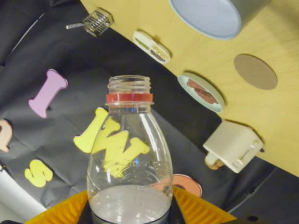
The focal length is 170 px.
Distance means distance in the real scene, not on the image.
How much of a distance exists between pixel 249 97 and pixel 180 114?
0.432 metres

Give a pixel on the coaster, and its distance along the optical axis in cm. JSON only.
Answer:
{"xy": [255, 72], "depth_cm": 26.4}

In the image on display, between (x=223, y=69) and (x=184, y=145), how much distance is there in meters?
0.534

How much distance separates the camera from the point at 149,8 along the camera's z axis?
0.317 m

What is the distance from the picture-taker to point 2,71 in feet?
2.631

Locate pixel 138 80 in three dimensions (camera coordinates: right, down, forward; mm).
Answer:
(-6, -23, 107)

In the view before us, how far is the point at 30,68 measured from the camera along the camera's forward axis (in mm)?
807

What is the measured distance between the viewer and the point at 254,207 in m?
0.720

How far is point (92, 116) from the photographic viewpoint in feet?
2.732

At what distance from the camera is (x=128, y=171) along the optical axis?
0.313 ft

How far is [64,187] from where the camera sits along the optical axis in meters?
0.921

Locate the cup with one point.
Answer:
(216, 1)

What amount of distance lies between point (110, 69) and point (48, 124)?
1.644ft

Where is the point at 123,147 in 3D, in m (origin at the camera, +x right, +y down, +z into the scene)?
(-0.015, 0.024, 0.098)

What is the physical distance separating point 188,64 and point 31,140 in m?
0.985

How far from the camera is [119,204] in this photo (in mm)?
91

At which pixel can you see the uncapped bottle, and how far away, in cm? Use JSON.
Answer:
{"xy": [129, 172], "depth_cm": 9.5}

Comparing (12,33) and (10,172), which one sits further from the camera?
(10,172)

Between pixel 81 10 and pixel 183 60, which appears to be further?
pixel 81 10
